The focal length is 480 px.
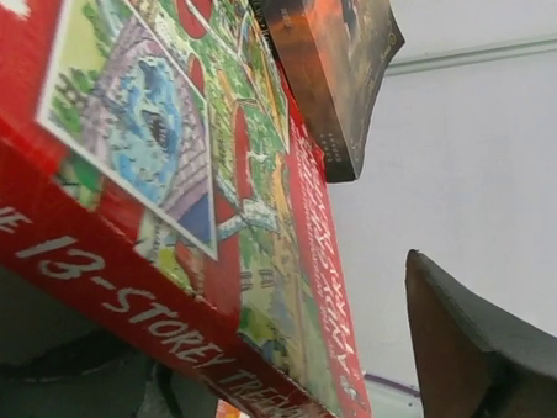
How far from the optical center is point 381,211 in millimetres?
1075

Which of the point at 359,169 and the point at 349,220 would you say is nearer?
the point at 359,169

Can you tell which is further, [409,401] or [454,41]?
[454,41]

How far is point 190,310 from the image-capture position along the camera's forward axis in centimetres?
7.3

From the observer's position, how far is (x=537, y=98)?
3.064ft

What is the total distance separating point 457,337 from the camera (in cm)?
8.7

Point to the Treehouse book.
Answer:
[169,144]

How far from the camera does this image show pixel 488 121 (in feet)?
3.19

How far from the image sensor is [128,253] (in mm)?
62

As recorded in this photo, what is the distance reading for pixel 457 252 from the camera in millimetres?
1003

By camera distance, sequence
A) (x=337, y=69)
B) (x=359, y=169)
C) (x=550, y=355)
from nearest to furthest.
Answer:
(x=550, y=355) < (x=337, y=69) < (x=359, y=169)

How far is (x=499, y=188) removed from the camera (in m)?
0.96

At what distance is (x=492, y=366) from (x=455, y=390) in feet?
0.07

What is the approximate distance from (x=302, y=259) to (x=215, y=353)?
54 mm

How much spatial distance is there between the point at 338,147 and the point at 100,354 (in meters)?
0.19

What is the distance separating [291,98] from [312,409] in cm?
14.6

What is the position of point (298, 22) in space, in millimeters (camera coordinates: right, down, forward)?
(9, -79, 202)

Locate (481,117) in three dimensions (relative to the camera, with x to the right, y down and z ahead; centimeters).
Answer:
(42.8, -19.3, 98.0)
